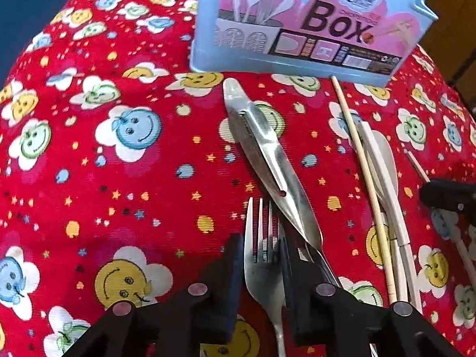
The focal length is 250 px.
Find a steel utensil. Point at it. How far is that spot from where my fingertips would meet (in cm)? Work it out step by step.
Where the fingertips would meet: at (264, 242), depth ~ 13.1 cm
Steel utensil: at (265, 150), depth ~ 13.5 cm
Forward = object depth - fingertip depth = 13.5 - 13.1 = 0.4 cm
Right of the fingertips ~ 0.1 cm
Down from the fingertips ~ -4.9 cm
Distance = sqrt(forward**2 + right**2 + down**2) = sqrt(0.4**2 + 0.1**2 + (-4.9)**2) = 4.9 cm
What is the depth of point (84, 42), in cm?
17.0
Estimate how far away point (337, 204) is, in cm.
14.3
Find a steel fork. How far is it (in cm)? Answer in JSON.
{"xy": [265, 264], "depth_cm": 12.0}
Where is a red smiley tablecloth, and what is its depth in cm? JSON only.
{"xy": [66, 150], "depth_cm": 11.2}
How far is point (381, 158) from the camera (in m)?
0.15
